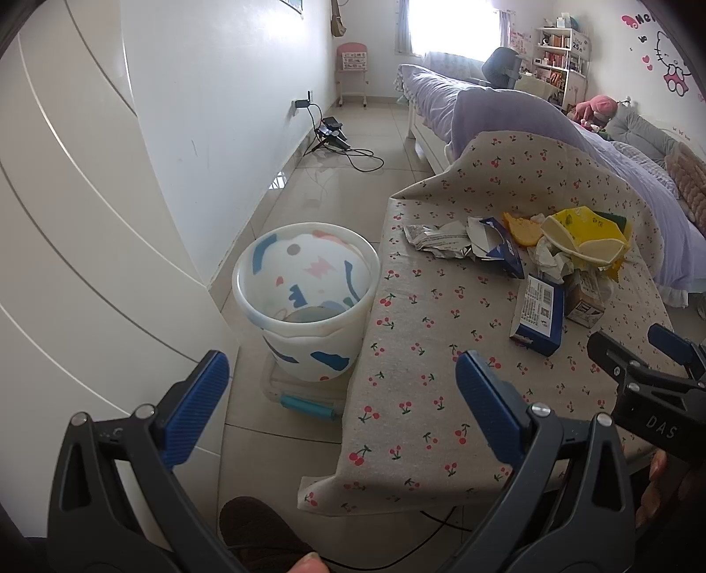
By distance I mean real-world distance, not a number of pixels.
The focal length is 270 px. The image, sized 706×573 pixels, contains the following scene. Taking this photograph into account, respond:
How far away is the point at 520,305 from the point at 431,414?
0.161m

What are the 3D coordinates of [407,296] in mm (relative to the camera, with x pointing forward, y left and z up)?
(284, -70, -20)

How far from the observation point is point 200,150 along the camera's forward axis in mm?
523

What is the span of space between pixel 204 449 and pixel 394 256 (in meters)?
0.453

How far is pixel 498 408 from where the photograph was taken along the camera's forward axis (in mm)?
67

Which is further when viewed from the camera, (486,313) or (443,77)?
(443,77)

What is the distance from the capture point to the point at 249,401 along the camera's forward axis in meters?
0.502

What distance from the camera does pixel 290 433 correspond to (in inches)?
18.05

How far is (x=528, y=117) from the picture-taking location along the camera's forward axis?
30.0 cm

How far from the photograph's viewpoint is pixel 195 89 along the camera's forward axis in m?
0.442

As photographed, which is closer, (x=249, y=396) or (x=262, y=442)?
(x=262, y=442)

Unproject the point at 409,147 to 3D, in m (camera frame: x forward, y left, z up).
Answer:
(1.493, -0.414, 0.796)

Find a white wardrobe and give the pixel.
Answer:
(67,264)

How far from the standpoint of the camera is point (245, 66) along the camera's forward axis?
628 mm

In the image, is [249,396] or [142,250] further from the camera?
[249,396]

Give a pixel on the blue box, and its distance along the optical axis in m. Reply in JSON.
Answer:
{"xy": [537, 312], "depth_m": 0.231}

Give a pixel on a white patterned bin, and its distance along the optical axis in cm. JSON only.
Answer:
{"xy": [304, 300], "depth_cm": 49.8}

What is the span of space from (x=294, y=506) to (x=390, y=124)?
2296 millimetres

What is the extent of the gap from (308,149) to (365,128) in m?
0.644

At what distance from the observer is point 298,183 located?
3.817ft
